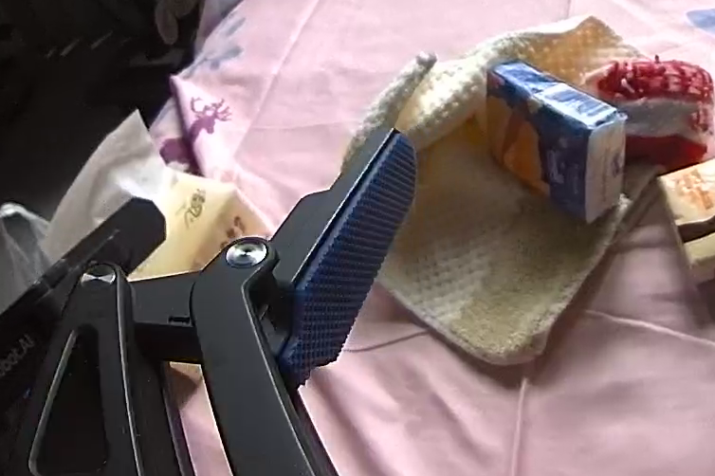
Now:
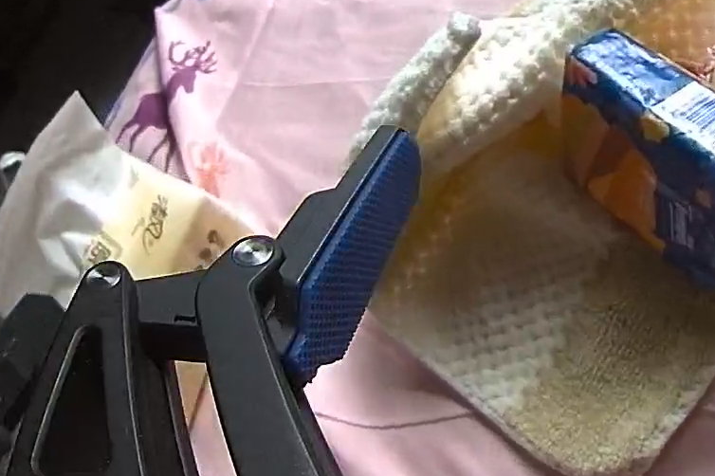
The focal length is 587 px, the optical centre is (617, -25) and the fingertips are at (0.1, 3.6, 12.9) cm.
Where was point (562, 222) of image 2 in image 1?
[489, 188]
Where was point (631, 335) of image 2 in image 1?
[532, 259]
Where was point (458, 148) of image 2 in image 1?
[422, 136]
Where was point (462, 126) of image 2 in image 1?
[424, 121]
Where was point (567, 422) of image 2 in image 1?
[490, 323]
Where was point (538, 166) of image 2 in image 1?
[472, 151]
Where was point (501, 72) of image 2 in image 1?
[449, 88]
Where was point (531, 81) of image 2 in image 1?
[467, 91]
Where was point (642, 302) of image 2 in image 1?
[539, 237]
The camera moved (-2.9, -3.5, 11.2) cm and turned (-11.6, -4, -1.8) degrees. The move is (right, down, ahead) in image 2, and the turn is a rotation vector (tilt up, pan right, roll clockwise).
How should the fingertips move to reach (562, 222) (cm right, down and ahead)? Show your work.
In image 1: (489, 188)
Lens distortion: noticeable, but triangulation still works here
Corrected for the turn = (489, 188) rotated by (11.6, 4, 1.8) degrees = (532, 56)
Disparity in y = 56 − 222 = -166 px
Pixels from centre = 56 − (-25) = 81 px
Depth = (focal length × move down − pixels from centre × move ahead) ÷ disparity = (587 × (-3.5) − 81 × 11.2) ÷ (-166) = (-2054.5 − 907.2) ÷ (-166) = -2961.7 ÷ (-166) = 17.8 cm
Right of the camera ≈ -1.8 cm
Down from the camera ≈ 8.0 cm
From the fingertips = (right, down, depth) − fingertips = (-1.8, 8.0, 17.8) − (0.1, 3.6, 12.9) = (-1.9, 4.4, 4.9) cm
Between the fingers? no
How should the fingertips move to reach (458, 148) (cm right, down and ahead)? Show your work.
In image 1: (422, 136)
Lens distortion: noticeable, but triangulation still works here
Corrected for the turn = (422, 136) rotated by (11.6, 4, 1.8) degrees = (469, 6)
Disparity in y = 6 − 148 = -142 px
Pixels from centre = 6 − (-25) = 31 px
Depth = (focal length × move down − pixels from centre × move ahead) ÷ disparity = (587 × (-3.5) − 31 × 11.2) ÷ (-142) = (-2054.5 − 347.2) ÷ (-142) = -2401.7 ÷ (-142) = 16.9 cm
Right of the camera ≈ -4.8 cm
Down from the camera ≈ 5.3 cm
From the fingertips = (right, down, depth) − fingertips = (-4.8, 5.3, 16.9) − (0.1, 3.6, 12.9) = (-4.9, 1.7, 4.0) cm
Between the fingers? no
